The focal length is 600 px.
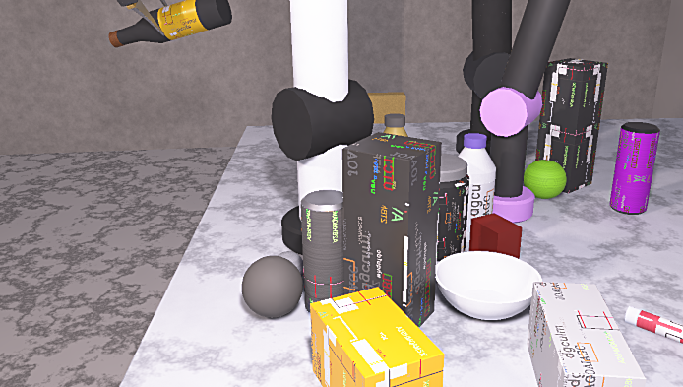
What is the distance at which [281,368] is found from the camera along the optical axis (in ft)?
1.894

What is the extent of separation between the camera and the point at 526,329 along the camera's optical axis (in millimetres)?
630

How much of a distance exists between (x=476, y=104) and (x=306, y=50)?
1.749 ft

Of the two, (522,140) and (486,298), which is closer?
(486,298)

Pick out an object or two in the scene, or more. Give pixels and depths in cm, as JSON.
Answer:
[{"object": "bottle", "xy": [178, 21], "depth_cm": 105.0}, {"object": "bowl", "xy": [486, 284], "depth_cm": 70.1}, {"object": "box", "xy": [581, 353], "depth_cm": 47.3}, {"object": "can", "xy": [634, 167], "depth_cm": 87.4}]

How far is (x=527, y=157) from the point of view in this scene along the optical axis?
1174mm

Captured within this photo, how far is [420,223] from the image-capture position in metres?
0.586

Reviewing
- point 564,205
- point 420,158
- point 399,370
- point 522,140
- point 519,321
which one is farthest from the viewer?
point 564,205

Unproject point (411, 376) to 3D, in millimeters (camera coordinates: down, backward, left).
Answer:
(142, -468, -55)

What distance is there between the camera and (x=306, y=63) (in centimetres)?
72.1

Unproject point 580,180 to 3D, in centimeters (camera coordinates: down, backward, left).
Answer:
(-2.2, -99.9, -40.3)

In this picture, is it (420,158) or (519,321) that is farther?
(519,321)

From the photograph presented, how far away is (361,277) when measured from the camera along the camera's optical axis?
0.614 metres

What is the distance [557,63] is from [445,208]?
0.380 meters

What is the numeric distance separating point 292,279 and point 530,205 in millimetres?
420

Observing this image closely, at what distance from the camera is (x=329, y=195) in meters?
0.631

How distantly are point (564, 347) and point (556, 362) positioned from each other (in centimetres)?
1.4

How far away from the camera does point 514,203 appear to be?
867 mm
